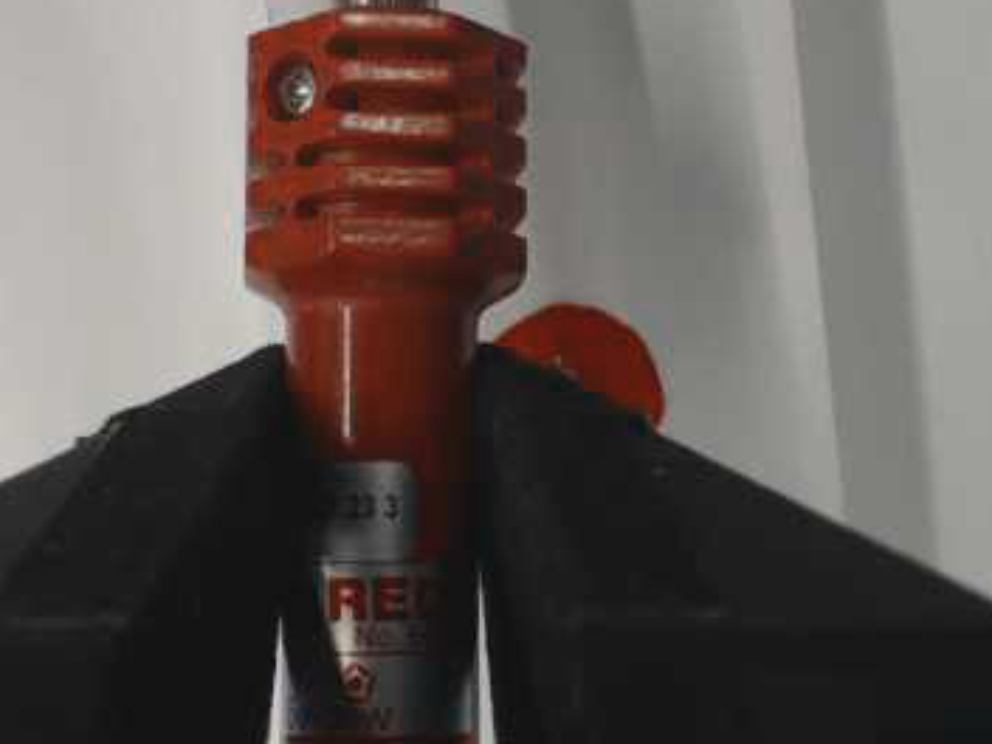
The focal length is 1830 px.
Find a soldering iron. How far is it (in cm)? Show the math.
Location: (379, 187)
Edge pixels: (249, 280), (519, 280)
Size in the image = 519 - 249 = 270 px
Physical size ≈ 2.2 cm
Distance from the camera = focal length · physical size / size in the image = 1830 · 2.2 / 270 = 14.9 cm
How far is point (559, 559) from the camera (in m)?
0.10
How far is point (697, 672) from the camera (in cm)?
7.8
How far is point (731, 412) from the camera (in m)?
0.19
